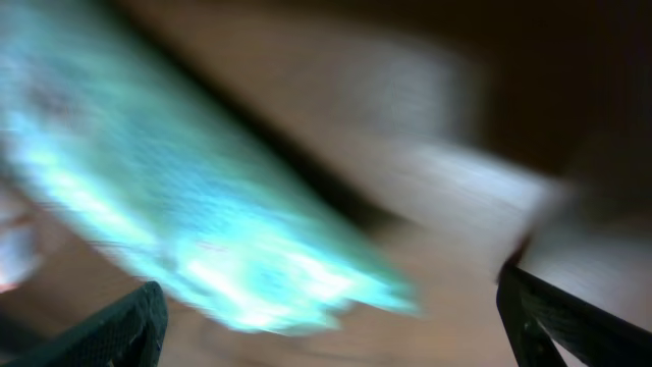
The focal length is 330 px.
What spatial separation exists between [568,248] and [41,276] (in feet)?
1.23

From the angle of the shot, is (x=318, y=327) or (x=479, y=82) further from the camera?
(x=318, y=327)

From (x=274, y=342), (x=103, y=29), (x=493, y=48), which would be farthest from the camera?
(x=274, y=342)

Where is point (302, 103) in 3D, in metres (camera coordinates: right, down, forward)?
(-0.005, -0.020, 0.082)

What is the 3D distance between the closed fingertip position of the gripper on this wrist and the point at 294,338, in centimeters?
10.8

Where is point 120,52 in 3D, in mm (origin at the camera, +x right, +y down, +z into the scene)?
(-54, -34, 87)

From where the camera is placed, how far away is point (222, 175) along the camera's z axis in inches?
3.66

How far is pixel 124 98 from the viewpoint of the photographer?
9.1 centimetres

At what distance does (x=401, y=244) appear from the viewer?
0.342 ft

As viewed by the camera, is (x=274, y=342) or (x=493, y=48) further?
(x=274, y=342)

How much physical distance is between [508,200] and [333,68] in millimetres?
53

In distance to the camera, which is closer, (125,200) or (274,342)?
(125,200)

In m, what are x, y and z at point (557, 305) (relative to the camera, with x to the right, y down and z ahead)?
(0.050, 0.026, 0.070)

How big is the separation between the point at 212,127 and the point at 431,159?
5.8cm

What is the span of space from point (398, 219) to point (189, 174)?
62mm

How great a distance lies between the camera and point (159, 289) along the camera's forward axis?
0.09 m

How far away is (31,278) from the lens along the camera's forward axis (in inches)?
12.02

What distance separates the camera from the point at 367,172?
0.09 m

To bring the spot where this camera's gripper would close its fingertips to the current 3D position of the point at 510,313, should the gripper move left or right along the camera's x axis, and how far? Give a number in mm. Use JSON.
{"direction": "right", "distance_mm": 51}

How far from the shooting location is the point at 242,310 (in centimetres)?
11.5

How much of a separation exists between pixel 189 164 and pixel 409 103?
2.44 inches

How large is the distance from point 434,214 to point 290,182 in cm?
4.1

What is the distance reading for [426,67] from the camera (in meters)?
0.07

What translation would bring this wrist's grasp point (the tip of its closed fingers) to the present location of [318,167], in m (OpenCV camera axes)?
(-0.001, -0.039, 0.000)

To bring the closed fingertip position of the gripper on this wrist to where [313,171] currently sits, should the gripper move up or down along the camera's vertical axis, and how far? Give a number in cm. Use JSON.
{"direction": "up", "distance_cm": 3.8}

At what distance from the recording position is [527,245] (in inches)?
3.45

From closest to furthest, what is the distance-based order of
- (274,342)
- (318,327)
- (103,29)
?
(103,29) < (318,327) < (274,342)
